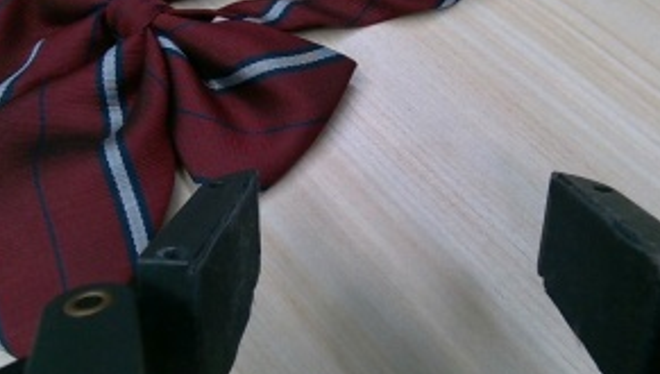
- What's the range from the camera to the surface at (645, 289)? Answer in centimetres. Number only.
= 6.6
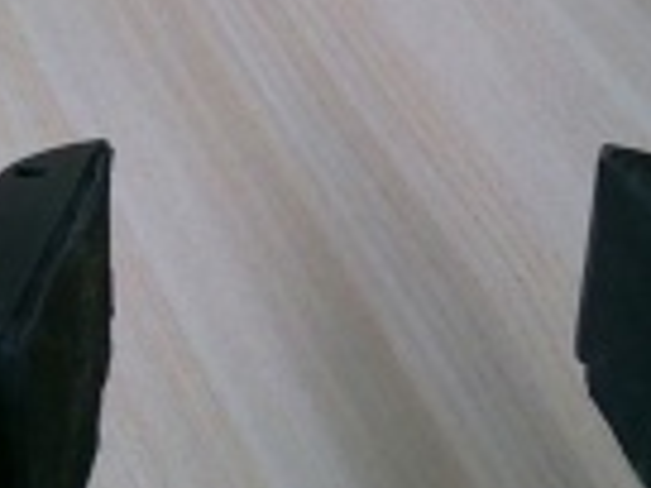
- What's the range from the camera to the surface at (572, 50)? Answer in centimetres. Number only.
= 17.8
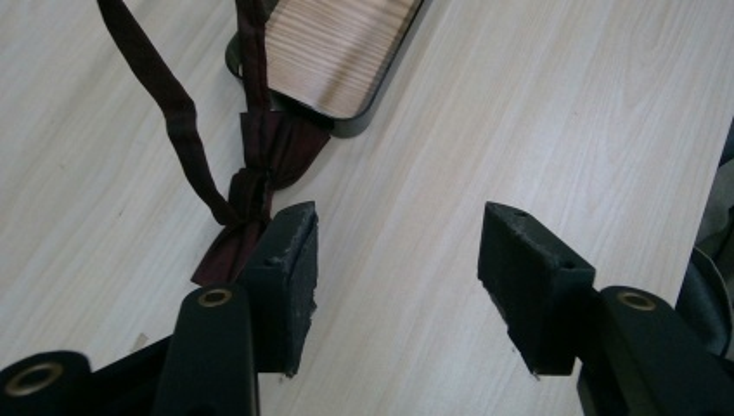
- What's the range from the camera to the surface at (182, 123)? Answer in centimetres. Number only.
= 15.6
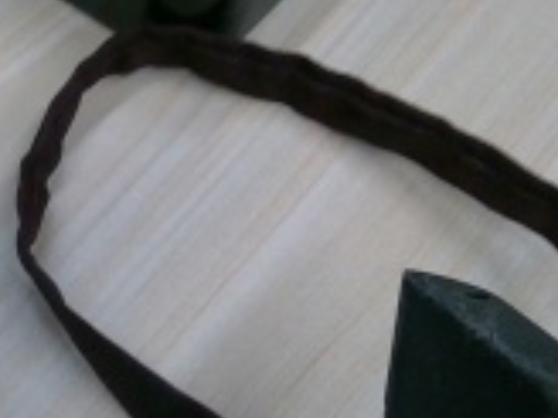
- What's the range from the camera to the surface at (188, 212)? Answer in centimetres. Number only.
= 17.0
